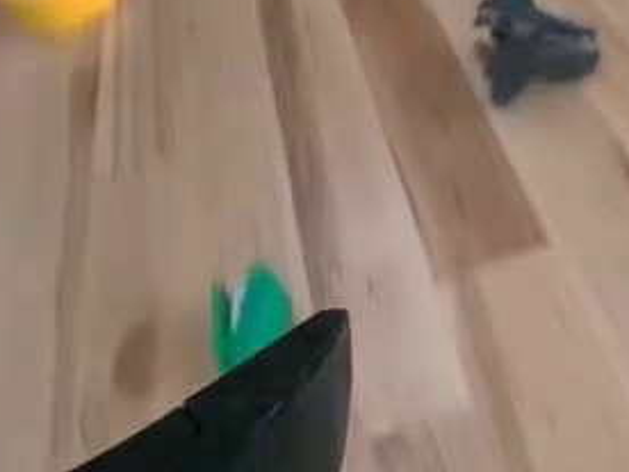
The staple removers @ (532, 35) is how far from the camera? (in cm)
Relative to the camera, the staple removers @ (532, 35) sits at a depth of 30.9 cm.
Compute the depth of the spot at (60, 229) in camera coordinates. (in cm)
The spot at (60, 229) appears at a camera distance of 33.7 cm.
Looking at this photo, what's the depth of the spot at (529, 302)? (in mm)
In camera coordinates, the spot at (529, 302) has a depth of 243 mm.
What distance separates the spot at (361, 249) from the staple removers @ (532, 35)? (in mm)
As the crow flies, the spot at (361, 249) to the staple removers @ (532, 35) is 124 mm.
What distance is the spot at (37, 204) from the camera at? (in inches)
The range from the camera to the spot at (37, 204) is 13.9 in.
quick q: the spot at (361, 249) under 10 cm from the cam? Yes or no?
no
